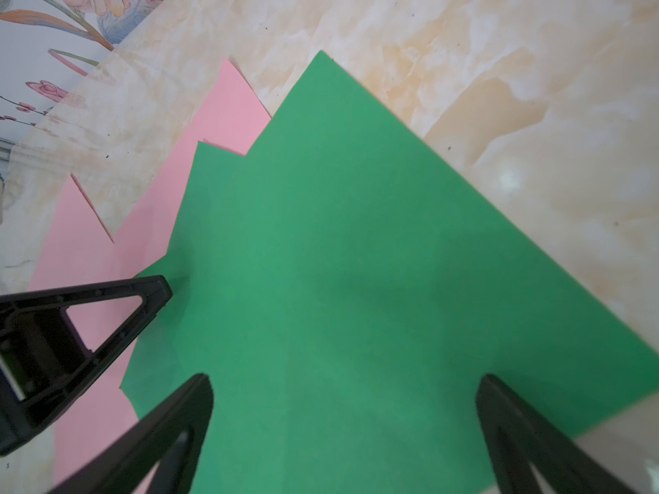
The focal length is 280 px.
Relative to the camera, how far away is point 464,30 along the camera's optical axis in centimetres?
11.2

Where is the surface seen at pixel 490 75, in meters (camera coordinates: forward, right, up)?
(0.105, 0.065, 0.064)

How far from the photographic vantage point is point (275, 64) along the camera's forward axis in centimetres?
17.6

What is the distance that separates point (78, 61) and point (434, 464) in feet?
1.768

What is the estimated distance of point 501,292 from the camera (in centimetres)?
9.5

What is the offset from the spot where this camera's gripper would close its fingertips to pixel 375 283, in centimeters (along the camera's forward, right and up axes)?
(2.4, 1.4, 3.3)

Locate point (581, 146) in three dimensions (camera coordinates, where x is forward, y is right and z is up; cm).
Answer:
(8.7, 8.5, 3.1)

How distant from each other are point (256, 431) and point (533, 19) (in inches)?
8.29

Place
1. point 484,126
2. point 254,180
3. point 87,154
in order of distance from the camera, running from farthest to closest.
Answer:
point 87,154, point 254,180, point 484,126

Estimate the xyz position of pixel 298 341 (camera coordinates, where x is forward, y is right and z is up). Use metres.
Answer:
(0.140, -0.015, -0.043)

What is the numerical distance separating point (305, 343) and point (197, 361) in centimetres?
8.4

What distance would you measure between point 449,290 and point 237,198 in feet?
0.443

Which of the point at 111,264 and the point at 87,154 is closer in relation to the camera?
the point at 111,264

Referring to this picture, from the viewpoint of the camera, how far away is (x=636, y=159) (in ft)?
0.259

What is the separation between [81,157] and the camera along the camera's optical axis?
346 mm

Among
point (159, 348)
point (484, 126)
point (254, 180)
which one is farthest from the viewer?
point (159, 348)

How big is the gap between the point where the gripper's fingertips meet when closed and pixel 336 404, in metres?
0.034

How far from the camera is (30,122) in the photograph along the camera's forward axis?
19.66 inches

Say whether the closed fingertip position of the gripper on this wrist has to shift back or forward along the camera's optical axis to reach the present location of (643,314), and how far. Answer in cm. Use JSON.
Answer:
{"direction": "back", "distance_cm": 2.1}

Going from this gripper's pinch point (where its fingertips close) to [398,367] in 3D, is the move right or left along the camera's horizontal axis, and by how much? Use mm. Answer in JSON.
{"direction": "right", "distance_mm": 22}

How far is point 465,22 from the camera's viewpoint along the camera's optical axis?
0.112 m

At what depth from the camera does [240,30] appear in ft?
0.663

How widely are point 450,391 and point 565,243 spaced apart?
0.203ft

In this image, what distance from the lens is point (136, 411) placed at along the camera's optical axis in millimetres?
209

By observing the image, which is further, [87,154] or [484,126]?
[87,154]

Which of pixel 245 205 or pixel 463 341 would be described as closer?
pixel 463 341

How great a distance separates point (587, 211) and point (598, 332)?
0.035 meters
